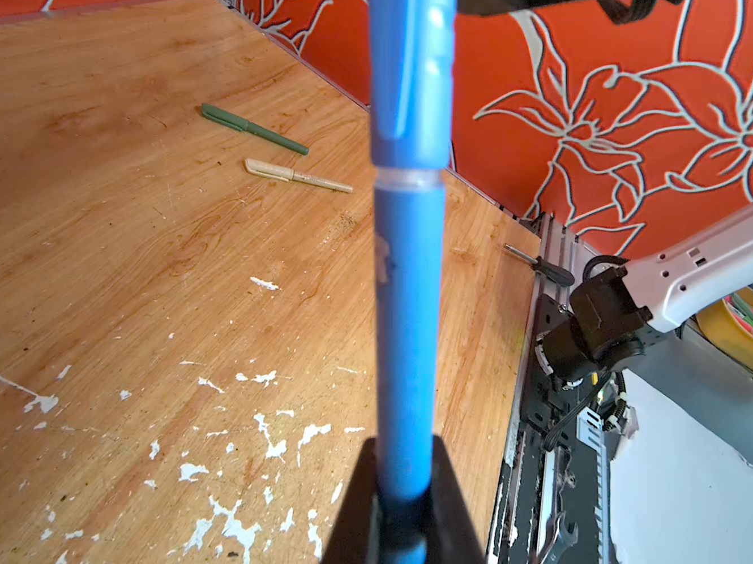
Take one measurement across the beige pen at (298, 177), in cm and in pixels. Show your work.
Actual span ≈ 13.7 cm
Opposite edges: (245, 164), (352, 191)
Span in pixels = √((352 - 245)² + (191 - 164)²) = 110 px
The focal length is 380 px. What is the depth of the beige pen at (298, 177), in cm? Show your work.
Depth = focal length × actual span / span in pixels = 380 × 13.7 / 110 = 47.3 cm
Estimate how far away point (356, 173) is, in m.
0.554
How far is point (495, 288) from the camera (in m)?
0.538
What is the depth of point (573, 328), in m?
0.446
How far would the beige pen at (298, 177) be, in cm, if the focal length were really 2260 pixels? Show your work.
Depth = focal length × actual span / span in pixels = 2260 × 13.7 / 110 = 281.5 cm
